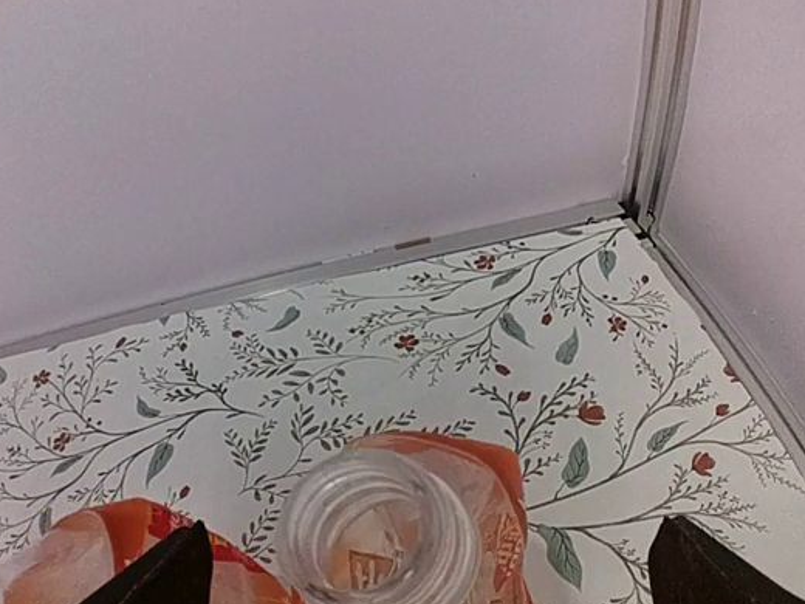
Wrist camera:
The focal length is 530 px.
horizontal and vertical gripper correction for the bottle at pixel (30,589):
Left: 4.6 inches, then down: 1.5 inches
